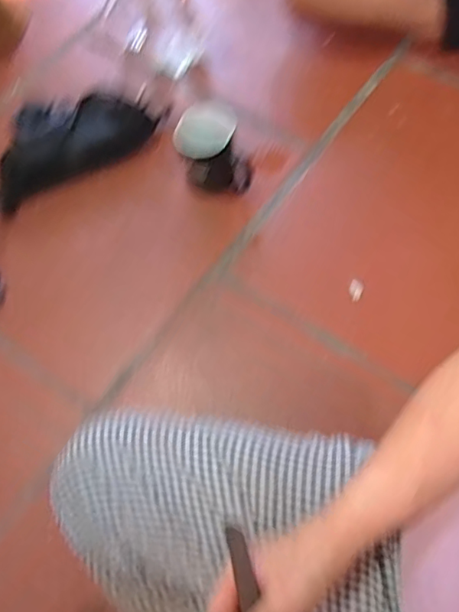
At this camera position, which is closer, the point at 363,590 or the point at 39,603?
the point at 363,590

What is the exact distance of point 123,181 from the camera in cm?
82.9

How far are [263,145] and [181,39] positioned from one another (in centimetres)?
23.3

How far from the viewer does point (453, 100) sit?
866 mm

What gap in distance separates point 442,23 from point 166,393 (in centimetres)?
71.0

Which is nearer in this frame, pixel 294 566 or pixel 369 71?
pixel 294 566

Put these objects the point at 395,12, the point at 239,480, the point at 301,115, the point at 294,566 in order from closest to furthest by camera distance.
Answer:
the point at 294,566
the point at 239,480
the point at 395,12
the point at 301,115

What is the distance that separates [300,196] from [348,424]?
0.359 m

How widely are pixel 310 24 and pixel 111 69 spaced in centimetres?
36.0

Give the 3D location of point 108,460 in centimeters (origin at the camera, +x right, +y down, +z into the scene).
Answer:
(-11.2, 14.3, 49.4)

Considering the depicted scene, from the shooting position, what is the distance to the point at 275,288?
0.782m

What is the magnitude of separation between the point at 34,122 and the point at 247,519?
702 millimetres

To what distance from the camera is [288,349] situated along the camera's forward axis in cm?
72.4

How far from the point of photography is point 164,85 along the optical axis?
0.929 meters

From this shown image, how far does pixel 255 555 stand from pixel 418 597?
13.5 centimetres

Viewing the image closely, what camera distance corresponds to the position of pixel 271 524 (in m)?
0.446

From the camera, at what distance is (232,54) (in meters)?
0.925

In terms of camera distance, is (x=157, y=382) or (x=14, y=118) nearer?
(x=157, y=382)

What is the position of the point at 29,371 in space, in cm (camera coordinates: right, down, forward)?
(-27.5, 9.0, 73.8)

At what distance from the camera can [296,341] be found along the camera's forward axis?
0.724 m

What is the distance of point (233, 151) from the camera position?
782 mm

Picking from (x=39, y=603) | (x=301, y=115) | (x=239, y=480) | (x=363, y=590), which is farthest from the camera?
(x=301, y=115)

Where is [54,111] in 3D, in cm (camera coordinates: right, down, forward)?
(-28.1, -31.2, 87.2)
